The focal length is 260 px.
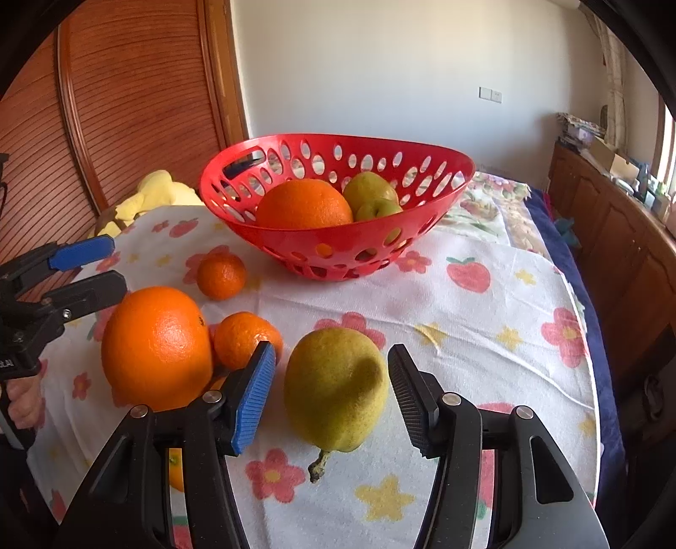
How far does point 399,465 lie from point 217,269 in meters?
0.194

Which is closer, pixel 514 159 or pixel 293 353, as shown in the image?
pixel 293 353

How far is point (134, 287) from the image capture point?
0.247m

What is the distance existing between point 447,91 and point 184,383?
6.587 ft

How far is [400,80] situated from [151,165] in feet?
5.334

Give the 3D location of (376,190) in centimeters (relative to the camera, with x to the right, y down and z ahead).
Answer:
(4.5, -8.8, 24.6)

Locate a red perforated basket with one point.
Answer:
(338, 254)

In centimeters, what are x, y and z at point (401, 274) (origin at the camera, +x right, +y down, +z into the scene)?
(6.5, -0.5, 23.3)

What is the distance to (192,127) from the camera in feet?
2.835

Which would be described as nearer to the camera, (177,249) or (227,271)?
(227,271)

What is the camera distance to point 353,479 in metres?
0.116

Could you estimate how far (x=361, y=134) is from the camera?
175.4 centimetres

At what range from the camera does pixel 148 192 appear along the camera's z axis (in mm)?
551

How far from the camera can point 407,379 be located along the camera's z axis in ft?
0.291

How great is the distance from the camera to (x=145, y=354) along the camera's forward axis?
0.108 meters

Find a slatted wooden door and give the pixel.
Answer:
(127, 106)

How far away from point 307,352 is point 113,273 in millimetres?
110

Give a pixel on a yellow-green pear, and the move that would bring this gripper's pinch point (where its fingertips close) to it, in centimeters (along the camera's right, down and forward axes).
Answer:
(336, 389), offset (0.1, 1.3, -1.9)

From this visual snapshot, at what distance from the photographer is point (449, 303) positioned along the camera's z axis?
205 millimetres

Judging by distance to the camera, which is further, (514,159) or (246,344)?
(514,159)
